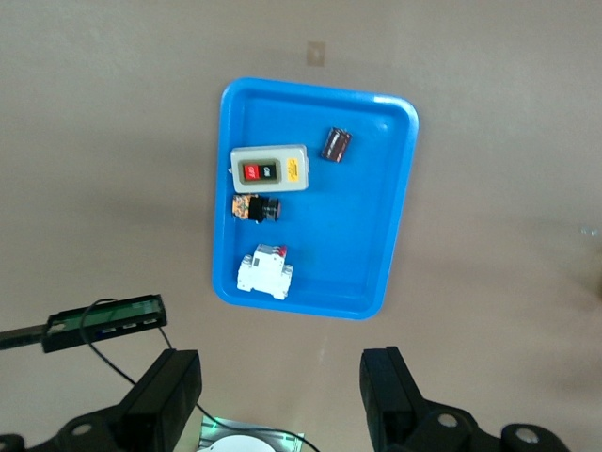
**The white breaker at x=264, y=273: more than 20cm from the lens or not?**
Yes

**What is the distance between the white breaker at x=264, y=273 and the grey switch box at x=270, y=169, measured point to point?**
15.7cm

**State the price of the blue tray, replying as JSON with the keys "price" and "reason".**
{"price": null, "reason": "The photo doesn't show what the tray costs, so I can't tell."}

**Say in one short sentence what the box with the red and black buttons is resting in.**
The box with the red and black buttons is resting in the blue tray.

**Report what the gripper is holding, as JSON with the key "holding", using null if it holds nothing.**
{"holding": null}

